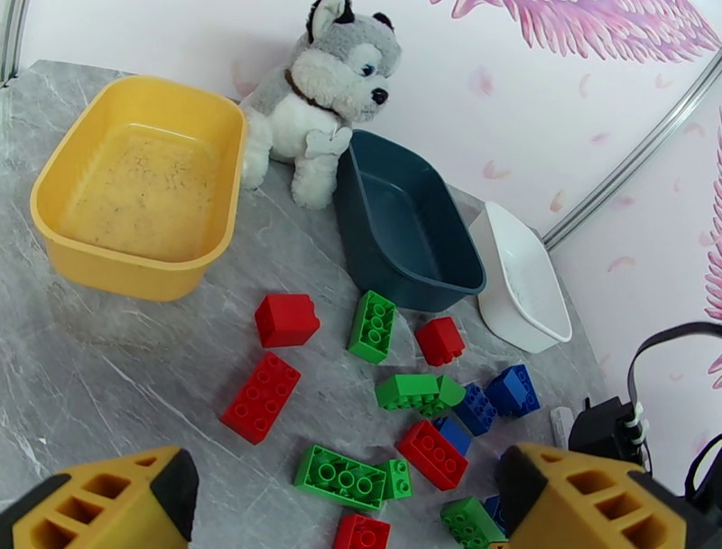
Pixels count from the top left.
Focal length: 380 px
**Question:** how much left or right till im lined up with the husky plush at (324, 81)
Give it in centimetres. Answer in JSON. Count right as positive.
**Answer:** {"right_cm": -2.4}

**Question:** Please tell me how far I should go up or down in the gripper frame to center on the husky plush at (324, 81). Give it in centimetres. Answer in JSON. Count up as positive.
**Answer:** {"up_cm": 10.3}

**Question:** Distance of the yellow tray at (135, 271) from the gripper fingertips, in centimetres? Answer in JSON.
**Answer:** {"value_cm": 19.8}

